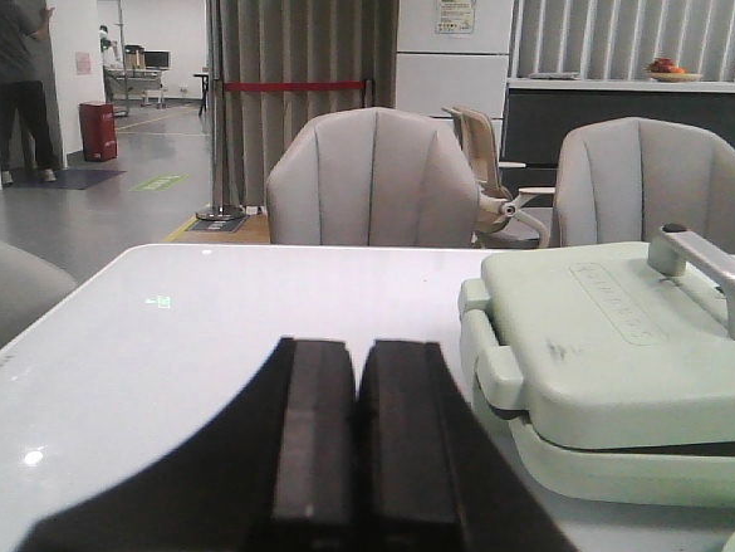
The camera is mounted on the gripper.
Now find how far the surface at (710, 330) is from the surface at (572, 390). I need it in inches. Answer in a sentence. The distance separating the surface at (572, 390) and the surface at (710, 330) is roughly 4.6 inches.
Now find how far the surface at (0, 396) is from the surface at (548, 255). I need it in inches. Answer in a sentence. The distance separating the surface at (548, 255) and the surface at (0, 396) is roughly 19.1 inches.
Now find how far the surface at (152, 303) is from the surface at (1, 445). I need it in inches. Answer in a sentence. The distance separating the surface at (1, 445) and the surface at (152, 303) is roughly 11.0 inches.
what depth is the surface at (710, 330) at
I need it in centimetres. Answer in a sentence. The surface at (710, 330) sits 40.9 centimetres from the camera.
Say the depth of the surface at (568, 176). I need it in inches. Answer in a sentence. The surface at (568, 176) sits 51.7 inches from the camera.
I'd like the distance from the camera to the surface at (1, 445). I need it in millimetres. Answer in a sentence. The depth of the surface at (1, 445) is 456 millimetres.
